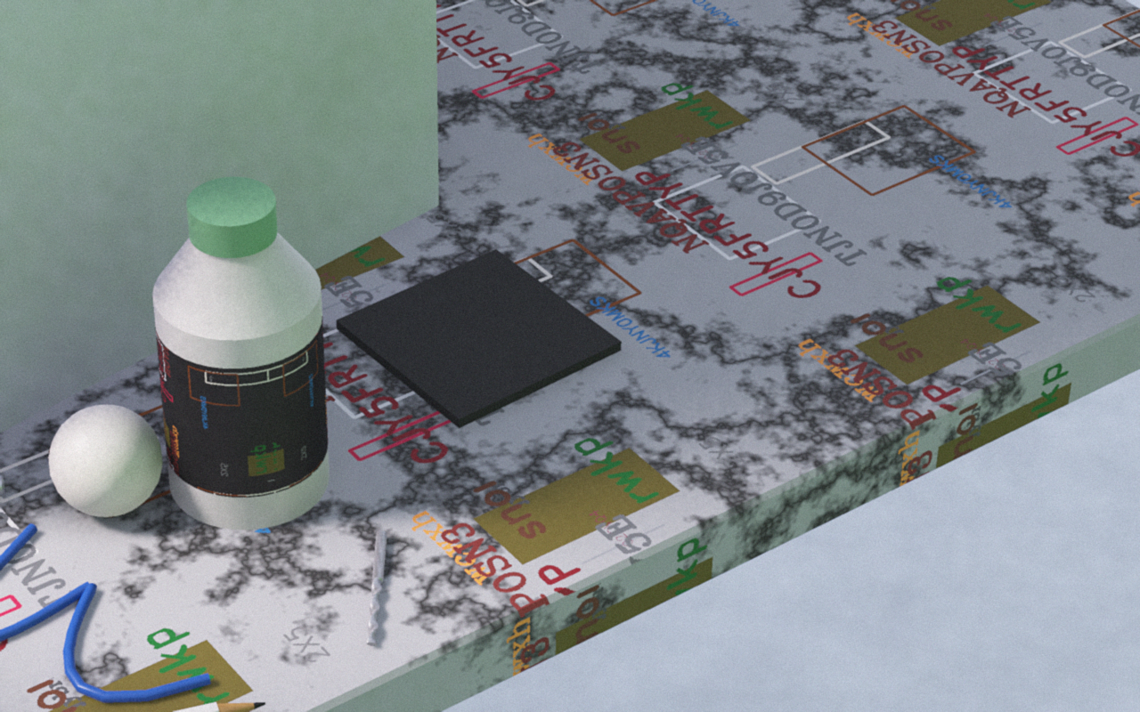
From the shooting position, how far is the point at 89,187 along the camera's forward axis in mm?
1025

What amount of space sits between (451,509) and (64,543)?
137 millimetres

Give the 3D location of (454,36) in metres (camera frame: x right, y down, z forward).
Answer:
(-0.052, -0.144, 1.283)

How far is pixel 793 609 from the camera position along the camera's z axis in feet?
7.525

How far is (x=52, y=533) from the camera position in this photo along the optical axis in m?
1.004

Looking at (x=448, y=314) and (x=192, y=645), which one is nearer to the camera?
(x=192, y=645)

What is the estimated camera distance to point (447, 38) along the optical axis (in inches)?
50.44

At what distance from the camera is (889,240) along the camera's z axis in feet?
3.803

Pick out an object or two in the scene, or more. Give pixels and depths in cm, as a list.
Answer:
- ball (105, 460): 98.6 cm

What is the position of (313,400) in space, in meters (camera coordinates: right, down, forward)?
(-0.090, 0.016, 0.993)

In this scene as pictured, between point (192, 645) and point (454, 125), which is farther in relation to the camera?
point (454, 125)

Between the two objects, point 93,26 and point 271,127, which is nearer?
point 93,26

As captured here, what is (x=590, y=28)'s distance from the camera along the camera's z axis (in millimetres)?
1291

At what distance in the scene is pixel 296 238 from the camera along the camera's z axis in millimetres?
1119

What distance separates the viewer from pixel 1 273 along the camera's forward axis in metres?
1.013

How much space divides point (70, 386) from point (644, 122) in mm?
296

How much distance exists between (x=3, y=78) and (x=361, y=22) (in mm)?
167

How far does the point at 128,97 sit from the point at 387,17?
0.125 meters
